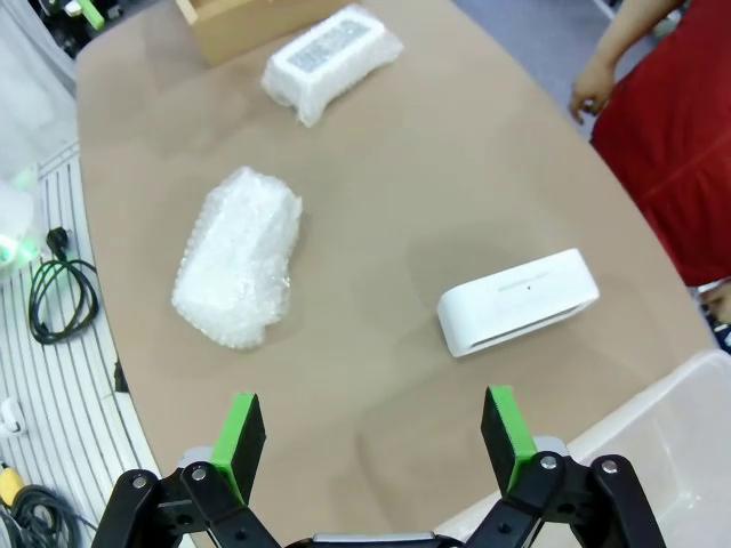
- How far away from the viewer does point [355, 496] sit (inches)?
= 13.5
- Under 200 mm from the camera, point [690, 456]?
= no
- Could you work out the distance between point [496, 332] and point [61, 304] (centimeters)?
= 64.3
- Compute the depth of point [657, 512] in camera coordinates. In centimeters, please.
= 31.1
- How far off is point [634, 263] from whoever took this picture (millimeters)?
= 396
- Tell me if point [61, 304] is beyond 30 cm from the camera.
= yes
